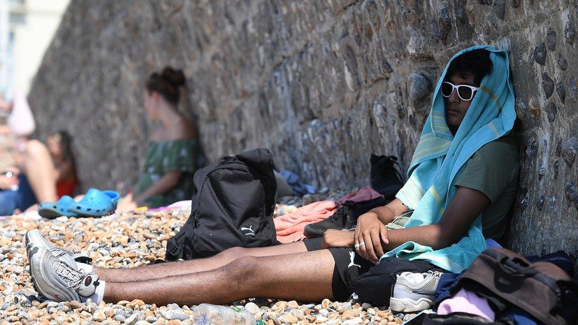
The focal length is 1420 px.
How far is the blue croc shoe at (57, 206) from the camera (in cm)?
949.2
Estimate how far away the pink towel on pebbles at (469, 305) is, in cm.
495.7
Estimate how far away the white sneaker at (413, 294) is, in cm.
564.1
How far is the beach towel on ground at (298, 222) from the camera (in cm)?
825.0
